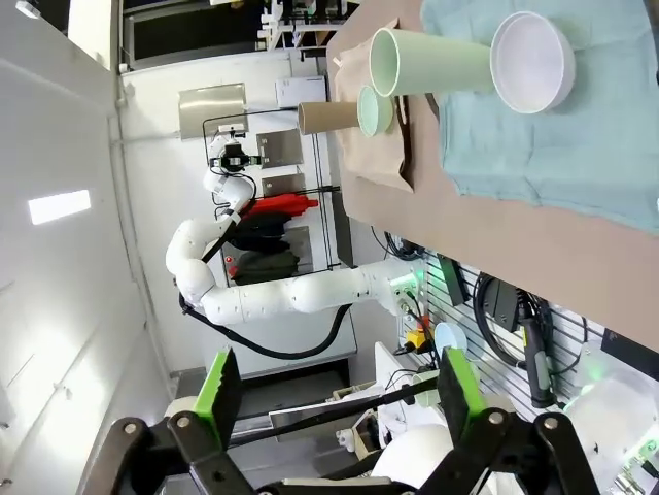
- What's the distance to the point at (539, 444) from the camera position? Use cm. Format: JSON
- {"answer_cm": 8.2}
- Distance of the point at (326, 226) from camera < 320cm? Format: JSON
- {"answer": false}
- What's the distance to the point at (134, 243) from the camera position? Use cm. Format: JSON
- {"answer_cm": 401.0}
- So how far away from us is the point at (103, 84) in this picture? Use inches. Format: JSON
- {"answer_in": 122.8}
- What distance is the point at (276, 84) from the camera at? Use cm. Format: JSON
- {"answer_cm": 402.3}
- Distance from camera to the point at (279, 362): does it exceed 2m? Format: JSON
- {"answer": true}
